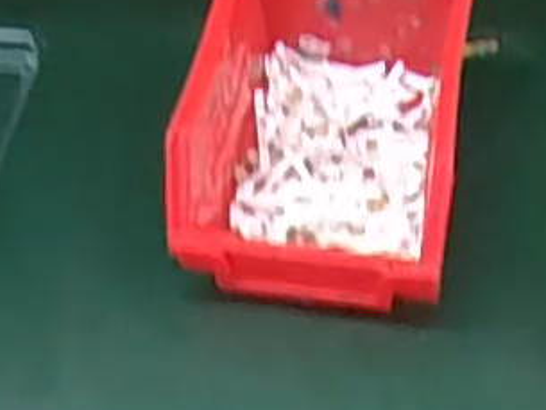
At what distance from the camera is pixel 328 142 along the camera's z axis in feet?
1.547

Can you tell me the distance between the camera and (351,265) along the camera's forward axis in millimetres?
397

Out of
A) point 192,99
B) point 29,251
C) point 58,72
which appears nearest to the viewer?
point 192,99

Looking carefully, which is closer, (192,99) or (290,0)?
(192,99)

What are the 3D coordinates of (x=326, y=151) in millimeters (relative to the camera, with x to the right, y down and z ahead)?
(24, -24, 468)

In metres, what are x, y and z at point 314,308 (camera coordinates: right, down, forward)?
(0.016, 0.041, 0.416)

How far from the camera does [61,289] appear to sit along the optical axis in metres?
0.434

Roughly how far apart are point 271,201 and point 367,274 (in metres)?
0.073

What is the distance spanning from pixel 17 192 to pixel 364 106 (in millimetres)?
161

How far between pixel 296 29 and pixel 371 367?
174 mm

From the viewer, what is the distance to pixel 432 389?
0.392 m

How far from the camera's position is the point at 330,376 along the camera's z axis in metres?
0.395

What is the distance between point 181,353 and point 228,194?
78mm

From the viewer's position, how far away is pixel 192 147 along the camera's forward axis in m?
0.403

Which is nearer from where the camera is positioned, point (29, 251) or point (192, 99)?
point (192, 99)

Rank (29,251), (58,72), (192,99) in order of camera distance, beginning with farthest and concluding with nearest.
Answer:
(58,72) > (29,251) > (192,99)

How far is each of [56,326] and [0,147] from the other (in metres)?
0.106

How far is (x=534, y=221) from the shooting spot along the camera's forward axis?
442 millimetres

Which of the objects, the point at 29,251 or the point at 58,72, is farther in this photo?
the point at 58,72

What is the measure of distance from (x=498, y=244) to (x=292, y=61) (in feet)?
0.445

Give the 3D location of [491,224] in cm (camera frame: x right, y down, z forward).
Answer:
(9.3, 0.8, 44.2)

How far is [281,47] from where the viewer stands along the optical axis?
1.627 ft

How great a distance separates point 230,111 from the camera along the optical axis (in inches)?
17.51
